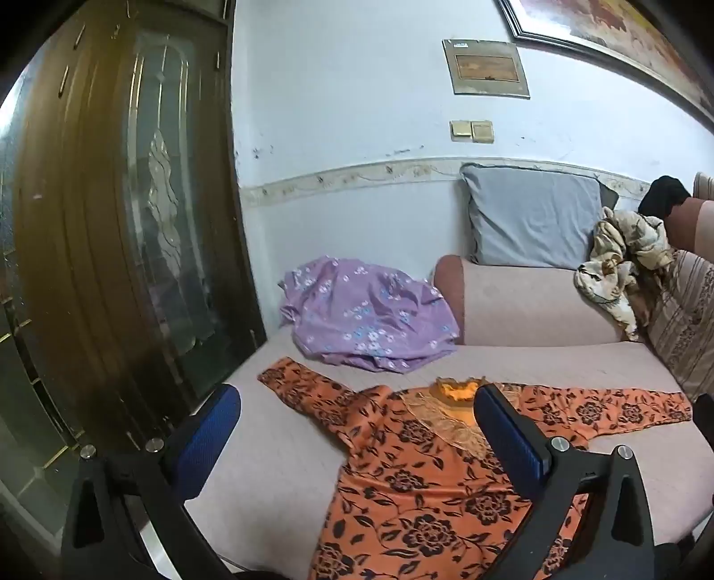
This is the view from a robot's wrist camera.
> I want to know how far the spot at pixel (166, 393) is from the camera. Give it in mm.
789mm
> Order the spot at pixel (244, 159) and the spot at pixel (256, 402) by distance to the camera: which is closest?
the spot at pixel (256, 402)
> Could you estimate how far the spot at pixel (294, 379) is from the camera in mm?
678mm
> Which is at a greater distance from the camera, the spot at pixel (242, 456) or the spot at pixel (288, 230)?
the spot at pixel (288, 230)
